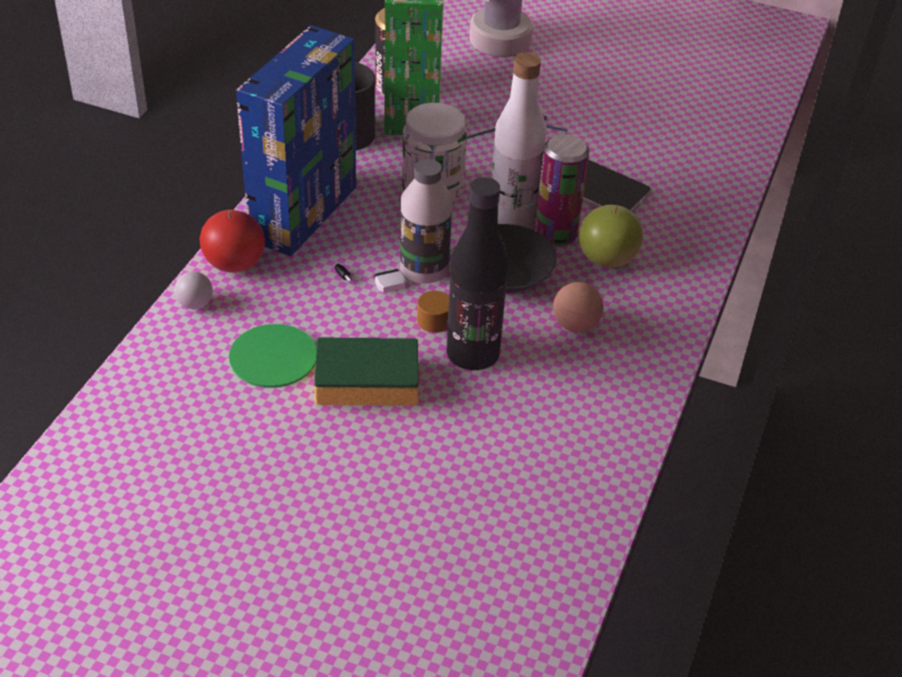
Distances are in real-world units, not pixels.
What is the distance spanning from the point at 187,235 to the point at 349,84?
1.375 meters

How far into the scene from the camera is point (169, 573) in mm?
1235

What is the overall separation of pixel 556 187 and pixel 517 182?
5.1cm

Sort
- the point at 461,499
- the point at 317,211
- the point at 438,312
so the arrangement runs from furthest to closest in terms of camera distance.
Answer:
the point at 317,211 → the point at 438,312 → the point at 461,499

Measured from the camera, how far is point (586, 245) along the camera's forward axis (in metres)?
1.547

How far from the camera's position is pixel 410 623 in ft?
3.957

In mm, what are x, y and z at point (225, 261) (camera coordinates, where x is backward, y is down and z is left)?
(-1504, -88, 259)

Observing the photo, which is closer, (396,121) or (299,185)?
(299,185)

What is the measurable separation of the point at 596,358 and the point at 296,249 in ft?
1.266

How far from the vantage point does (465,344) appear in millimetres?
1418

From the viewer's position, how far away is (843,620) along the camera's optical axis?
2.200 meters

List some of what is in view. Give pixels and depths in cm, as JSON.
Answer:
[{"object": "cylinder", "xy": [433, 311], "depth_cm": 146.6}, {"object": "bottle", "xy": [520, 146], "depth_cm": 152.1}]

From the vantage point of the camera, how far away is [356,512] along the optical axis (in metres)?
1.296

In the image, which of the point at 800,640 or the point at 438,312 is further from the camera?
the point at 800,640

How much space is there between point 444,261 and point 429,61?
299 mm

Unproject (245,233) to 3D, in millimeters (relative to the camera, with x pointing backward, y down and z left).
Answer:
(-1501, -120, 235)

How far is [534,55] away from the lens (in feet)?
4.855

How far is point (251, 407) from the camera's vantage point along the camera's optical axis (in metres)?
1.391
